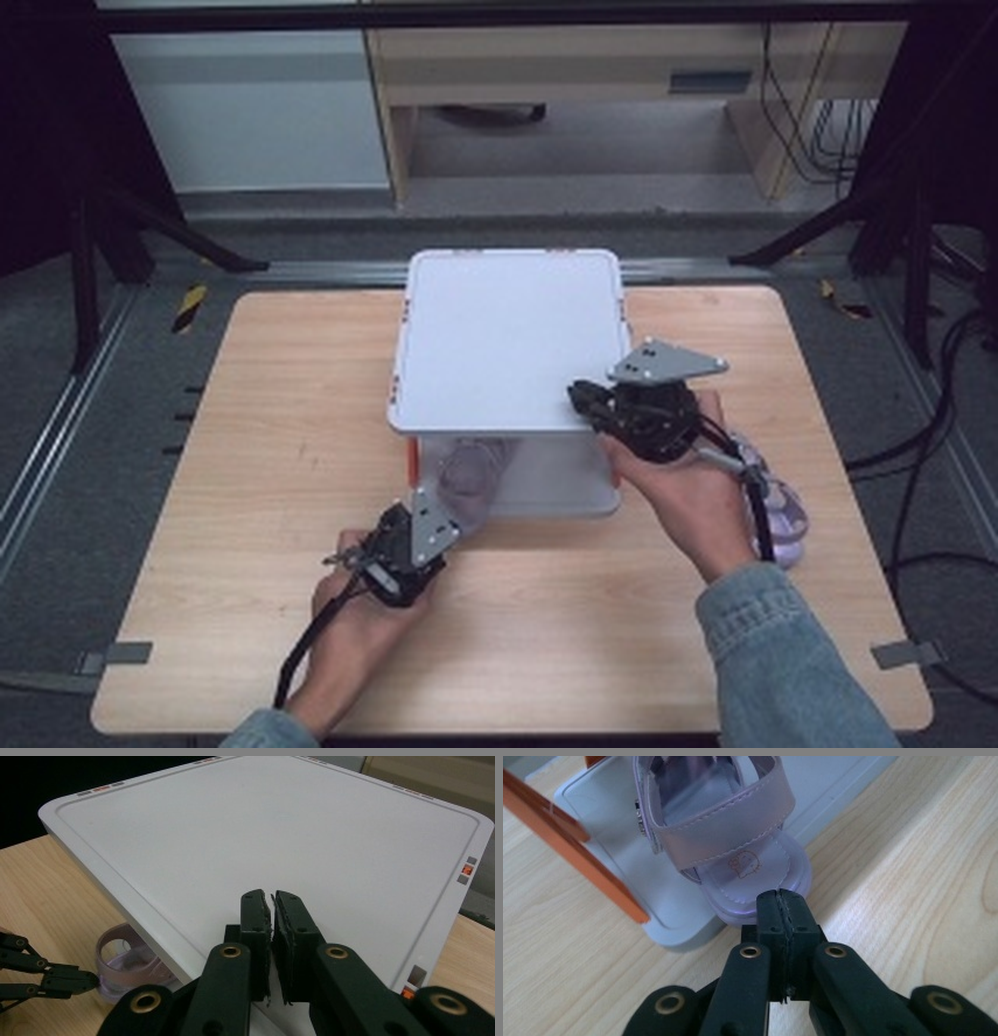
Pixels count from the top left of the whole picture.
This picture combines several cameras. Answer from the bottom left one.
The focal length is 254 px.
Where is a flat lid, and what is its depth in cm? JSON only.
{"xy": [280, 826], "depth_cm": 17.8}
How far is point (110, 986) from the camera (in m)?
0.234
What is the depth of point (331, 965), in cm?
6.4
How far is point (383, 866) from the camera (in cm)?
15.1
